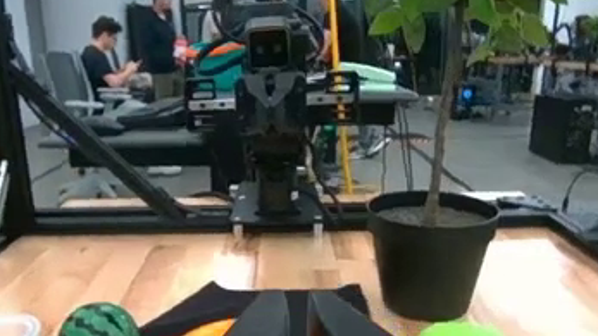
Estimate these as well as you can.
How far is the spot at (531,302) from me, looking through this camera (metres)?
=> ~0.561 metres.
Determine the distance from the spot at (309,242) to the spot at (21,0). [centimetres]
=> ~494.9 centimetres.
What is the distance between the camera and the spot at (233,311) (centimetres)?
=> ~51.5 centimetres.
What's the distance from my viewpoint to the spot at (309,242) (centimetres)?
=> ~72.3 centimetres.
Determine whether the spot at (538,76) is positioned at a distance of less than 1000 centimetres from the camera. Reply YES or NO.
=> YES.
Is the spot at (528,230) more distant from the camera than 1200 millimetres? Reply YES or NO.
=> NO.
